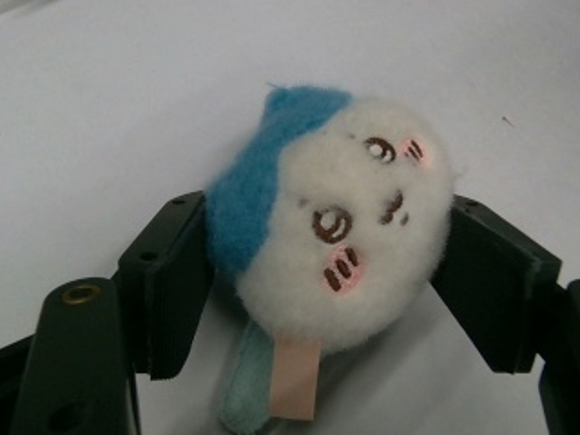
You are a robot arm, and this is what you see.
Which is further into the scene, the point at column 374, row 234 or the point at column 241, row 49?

point at column 241, row 49

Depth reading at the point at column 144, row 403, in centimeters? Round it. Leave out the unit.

10

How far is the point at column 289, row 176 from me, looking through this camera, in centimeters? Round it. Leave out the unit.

7

